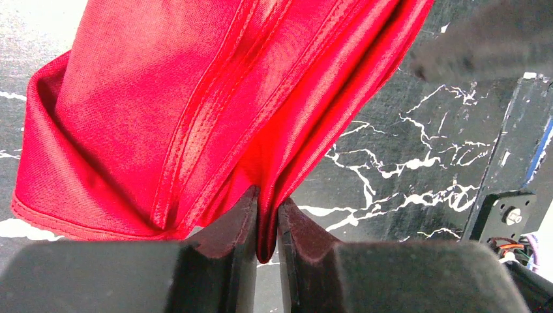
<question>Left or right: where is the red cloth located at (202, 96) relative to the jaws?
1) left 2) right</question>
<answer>1</answer>
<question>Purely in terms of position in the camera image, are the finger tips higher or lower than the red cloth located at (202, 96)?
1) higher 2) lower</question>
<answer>2</answer>
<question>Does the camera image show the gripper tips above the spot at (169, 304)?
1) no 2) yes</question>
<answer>2</answer>
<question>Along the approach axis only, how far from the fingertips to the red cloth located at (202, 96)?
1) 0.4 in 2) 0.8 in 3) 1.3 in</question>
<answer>3</answer>
